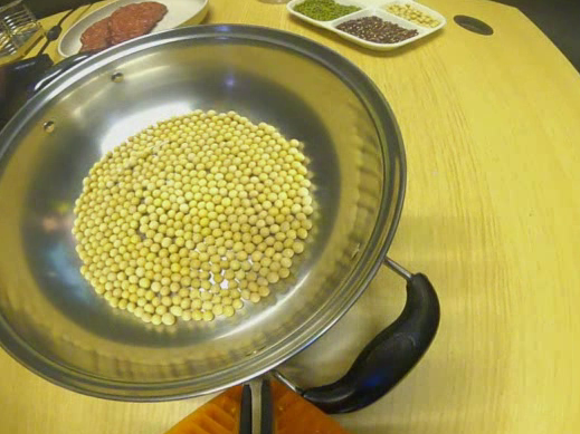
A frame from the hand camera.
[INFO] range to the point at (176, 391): 0.11 m
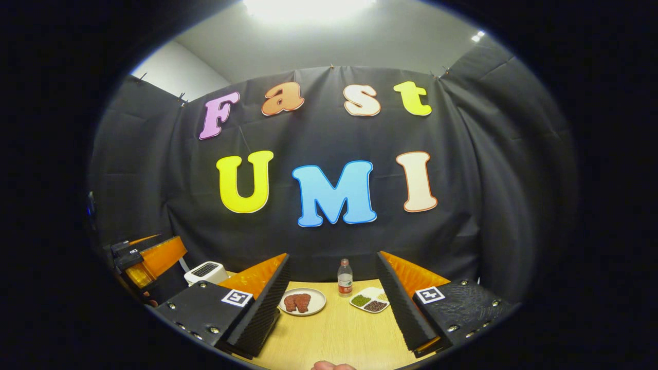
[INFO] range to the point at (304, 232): 0.71 m
